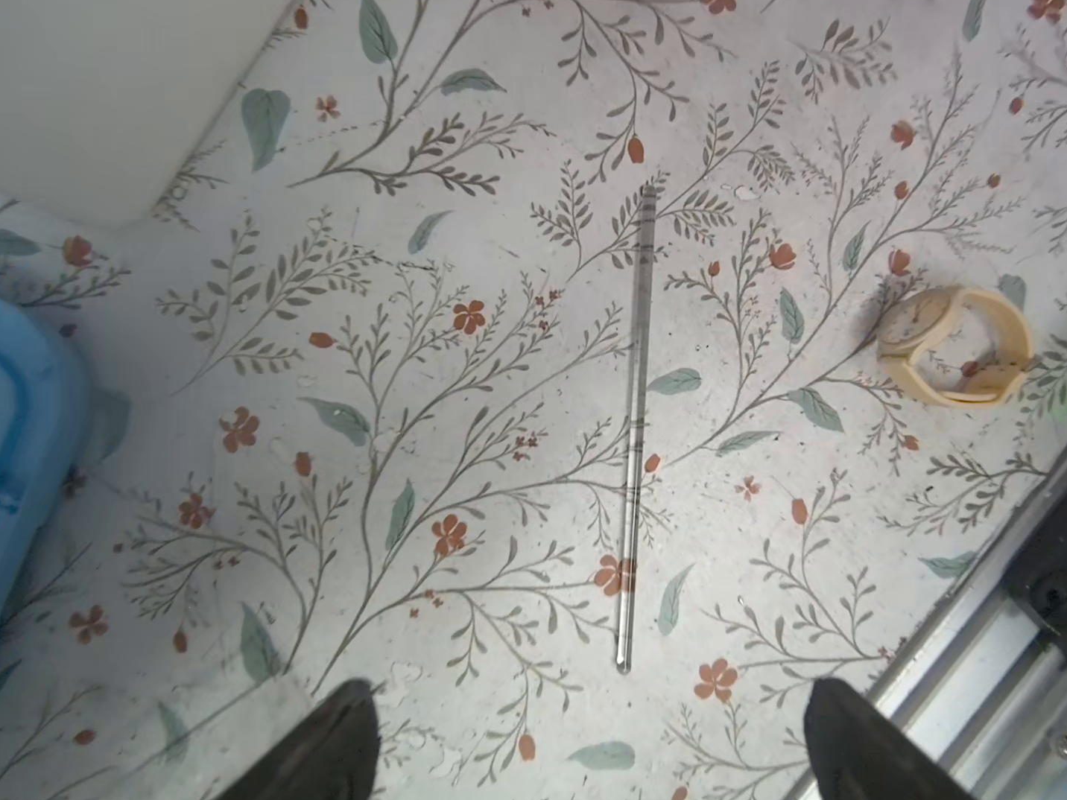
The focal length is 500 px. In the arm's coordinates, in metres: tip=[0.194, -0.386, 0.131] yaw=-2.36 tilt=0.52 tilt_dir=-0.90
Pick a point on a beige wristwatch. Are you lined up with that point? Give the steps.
Beige wristwatch: at (922, 320)
Going straight down, the gripper lands at: (575, 563)
Gap right in the image ≈ 0.145 m
Gap up in the image ≈ 0.096 m
Image right, in the arm's axes = (cos(yaw), sin(yaw)) = (cos(-2.36), sin(-2.36)) = (-0.710, -0.704)
Image up, in the arm's axes = (-sin(yaw), cos(yaw)) = (0.704, -0.710)
Move = gap right · image right + gap up · image up = 0.145 · (-0.710, -0.704) + 0.096 · (0.704, -0.710) = (-0.035, -0.170) m
New position = tip + move = (0.194, -0.386) + (-0.035, -0.170) = (0.159, -0.556) m
Length of the move = √((-0.035)² + (-0.170)²) = 0.174 m
Lined up (within 0.02 m)? 0.174 ≥ 0.02, so no
